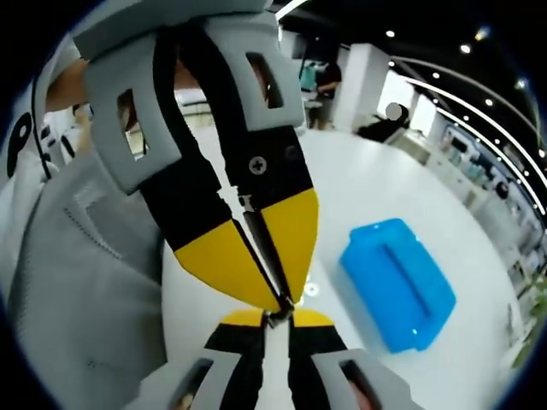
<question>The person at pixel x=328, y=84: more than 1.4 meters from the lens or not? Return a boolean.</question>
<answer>True</answer>
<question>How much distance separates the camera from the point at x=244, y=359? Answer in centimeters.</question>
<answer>5.1 centimeters.</answer>
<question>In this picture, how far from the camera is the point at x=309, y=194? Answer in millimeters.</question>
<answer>61 millimeters.</answer>
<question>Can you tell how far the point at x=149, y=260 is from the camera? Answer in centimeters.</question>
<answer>19.5 centimeters.</answer>
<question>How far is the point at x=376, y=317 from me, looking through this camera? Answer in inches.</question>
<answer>6.5 inches.</answer>
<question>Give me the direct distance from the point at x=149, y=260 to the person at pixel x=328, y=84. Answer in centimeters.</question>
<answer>255.0 centimeters.</answer>
